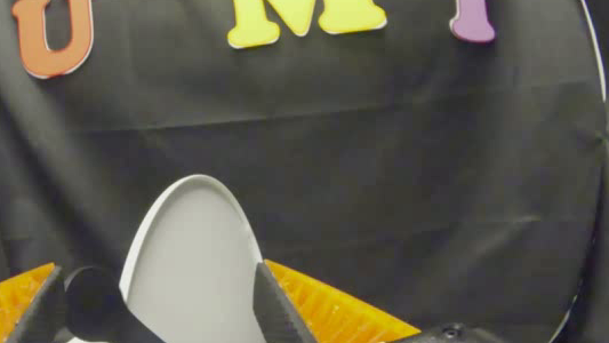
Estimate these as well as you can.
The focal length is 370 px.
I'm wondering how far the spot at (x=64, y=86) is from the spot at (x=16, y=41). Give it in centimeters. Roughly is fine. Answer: approx 26 centimeters
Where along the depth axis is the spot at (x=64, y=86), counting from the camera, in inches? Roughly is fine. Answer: About 34 inches from the camera.
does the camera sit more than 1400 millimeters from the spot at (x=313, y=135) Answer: no
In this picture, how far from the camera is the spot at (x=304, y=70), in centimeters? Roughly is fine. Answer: 87 centimeters from the camera.
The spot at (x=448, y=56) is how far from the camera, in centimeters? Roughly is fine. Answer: About 86 centimeters from the camera.
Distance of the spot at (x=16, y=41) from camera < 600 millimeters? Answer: no
